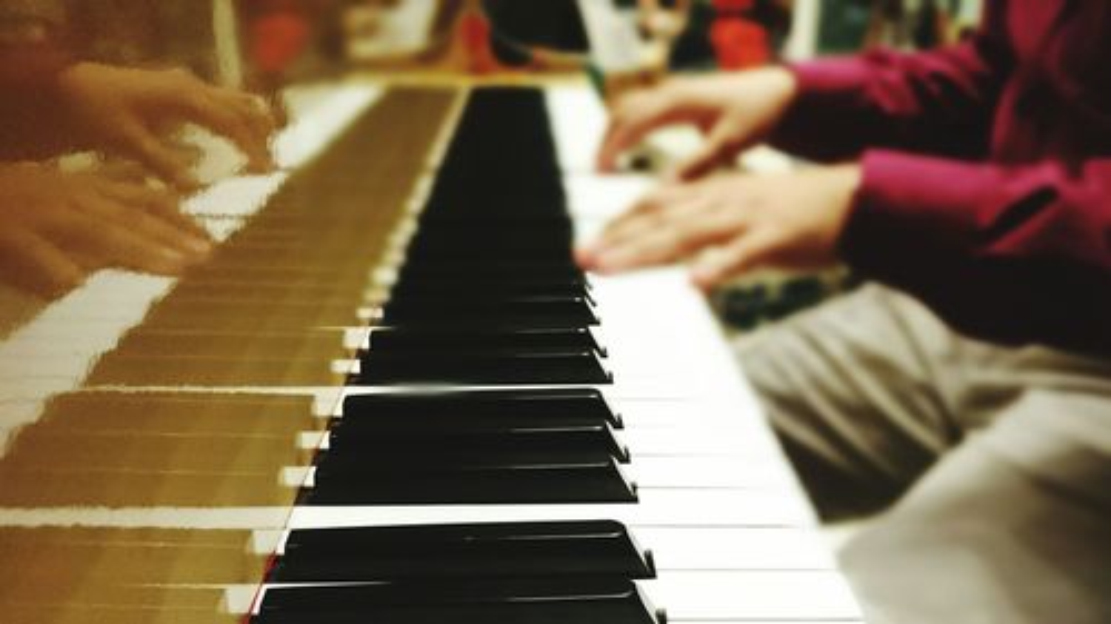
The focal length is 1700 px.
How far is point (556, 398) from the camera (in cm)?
49.0
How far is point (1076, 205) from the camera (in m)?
0.589
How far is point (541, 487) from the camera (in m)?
0.443
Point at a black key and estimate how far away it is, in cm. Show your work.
Location: (461, 605)
Opposite edges: (261, 605), (661, 614)
Apparent span = sqrt((661 - 261)^2 + (614 - 605)^2) = 400 px
Real span ≈ 9.3 cm
Depth = focal length * real span / apparent span = 1700 * 9.3 / 400 = 39.5 cm
